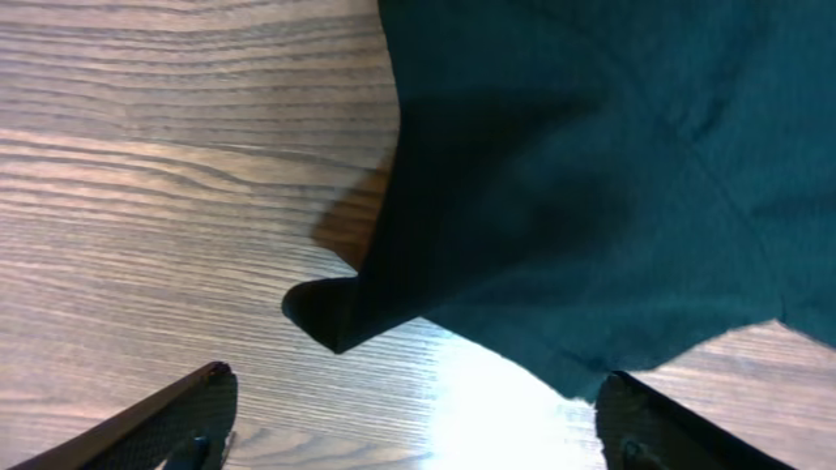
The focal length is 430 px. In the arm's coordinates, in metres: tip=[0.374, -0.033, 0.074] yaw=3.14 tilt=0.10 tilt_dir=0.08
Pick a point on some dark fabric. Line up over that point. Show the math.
Dark fabric: pixel (608, 221)
Spot straight below the gripper: (439, 236)
Offset right in the picture ~ 0.060 m
Offset up in the picture ~ 0.010 m
Picture right, in the arm's axes = (cos(yaw), sin(yaw)) = (cos(3.14), sin(3.14)) = (-1.000, 0.002)
Picture up, in the arm's axes = (-sin(yaw), cos(yaw)) = (-0.002, -1.000)
Move = offset right * picture right + offset up * picture up = 0.060 * (-1.000, 0.002) + 0.010 * (-0.002, -1.000) = (-0.060, -0.010) m
New position = tip + move = (0.374, -0.033) + (-0.060, -0.010) = (0.314, -0.043) m
Length of the move = sqrt((-0.060)**2 + (-0.010)**2) = 0.061 m
Already lined up (within 0.02 m)? 0.061 >= 0.02, so no
